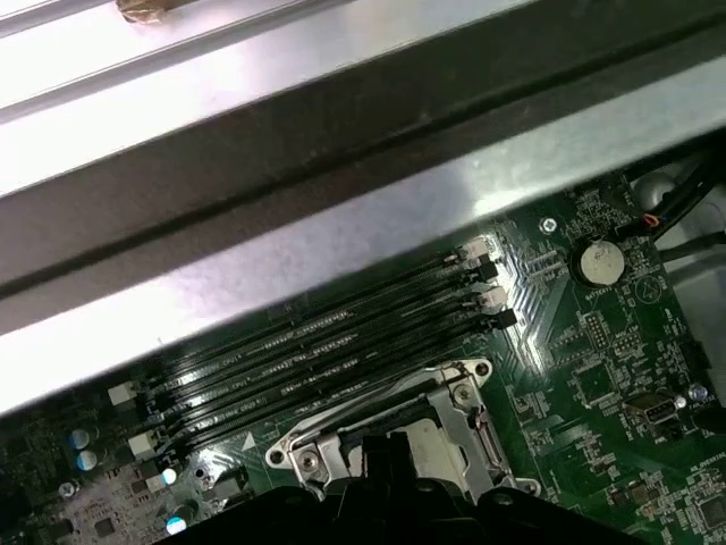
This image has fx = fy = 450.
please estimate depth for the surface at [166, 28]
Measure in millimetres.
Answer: 212
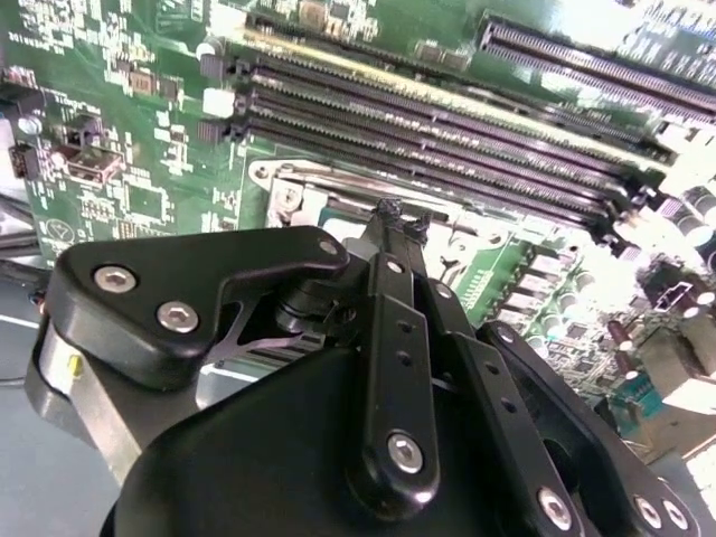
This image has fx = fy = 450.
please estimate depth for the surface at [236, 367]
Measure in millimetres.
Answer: 237
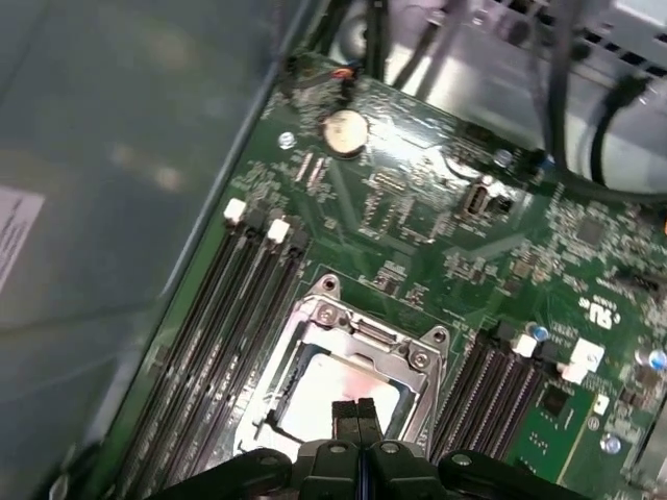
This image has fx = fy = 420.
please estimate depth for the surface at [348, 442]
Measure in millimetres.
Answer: 111
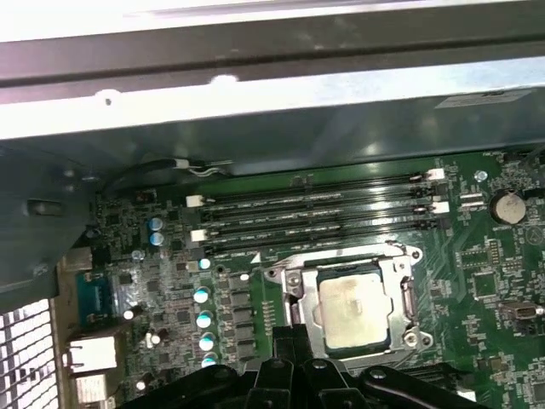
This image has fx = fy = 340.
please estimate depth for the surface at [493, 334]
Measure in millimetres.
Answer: 220
